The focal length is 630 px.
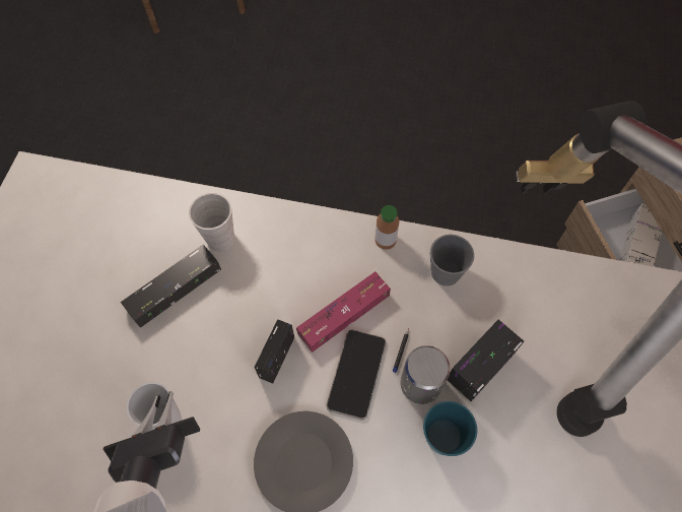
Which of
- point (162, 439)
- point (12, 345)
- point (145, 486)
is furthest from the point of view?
point (12, 345)

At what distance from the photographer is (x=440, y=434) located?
3.550 ft

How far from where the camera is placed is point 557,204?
7.679 feet

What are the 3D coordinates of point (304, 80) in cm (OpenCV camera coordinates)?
(-14.9, -72.5, 261.0)

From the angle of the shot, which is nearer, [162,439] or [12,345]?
[162,439]

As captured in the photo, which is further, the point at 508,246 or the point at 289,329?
the point at 508,246

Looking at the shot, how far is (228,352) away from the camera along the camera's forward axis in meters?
1.15

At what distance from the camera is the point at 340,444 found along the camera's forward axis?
1068 millimetres

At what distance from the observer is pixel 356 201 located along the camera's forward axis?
2351mm

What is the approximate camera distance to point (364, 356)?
1.14 meters

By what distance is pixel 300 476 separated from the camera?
1053 mm

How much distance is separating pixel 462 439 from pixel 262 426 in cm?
34.4

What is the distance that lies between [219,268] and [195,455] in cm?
34.6

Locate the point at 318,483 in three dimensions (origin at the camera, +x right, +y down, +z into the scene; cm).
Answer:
(-3.8, 37.8, 104.9)

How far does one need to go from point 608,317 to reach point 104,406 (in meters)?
0.94

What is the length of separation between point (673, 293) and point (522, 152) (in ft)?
5.96

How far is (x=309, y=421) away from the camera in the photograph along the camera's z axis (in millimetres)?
1086
